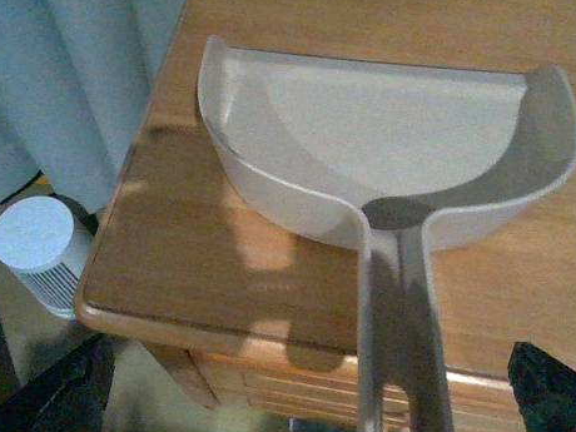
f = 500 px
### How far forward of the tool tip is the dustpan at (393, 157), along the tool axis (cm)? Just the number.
23.0

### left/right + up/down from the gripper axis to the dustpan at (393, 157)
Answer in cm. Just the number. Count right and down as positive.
(7.3, 3.8)

